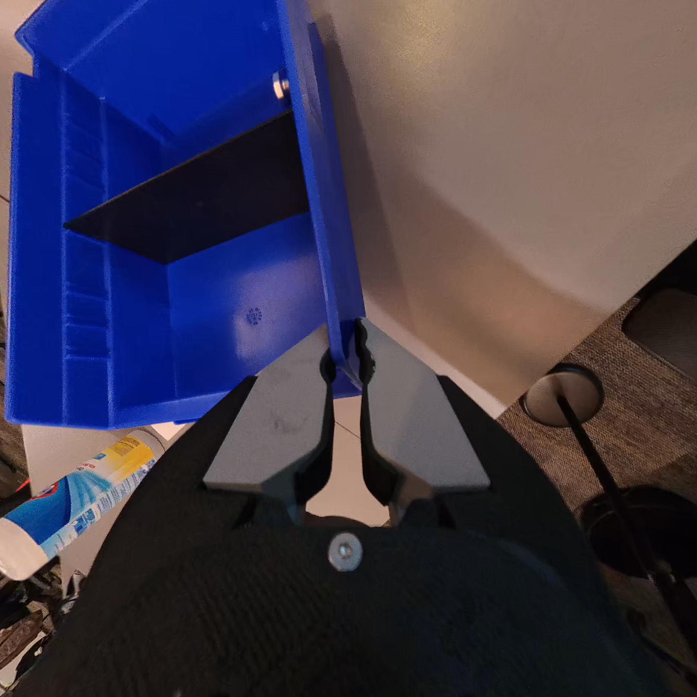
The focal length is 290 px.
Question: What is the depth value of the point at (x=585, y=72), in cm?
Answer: 19.9 cm

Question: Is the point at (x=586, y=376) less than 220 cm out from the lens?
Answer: yes

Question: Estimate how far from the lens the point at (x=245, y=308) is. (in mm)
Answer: 245 mm

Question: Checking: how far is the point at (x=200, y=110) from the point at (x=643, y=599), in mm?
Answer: 2027 mm

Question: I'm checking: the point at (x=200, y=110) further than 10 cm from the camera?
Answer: yes

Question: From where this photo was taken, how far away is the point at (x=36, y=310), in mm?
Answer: 194 mm

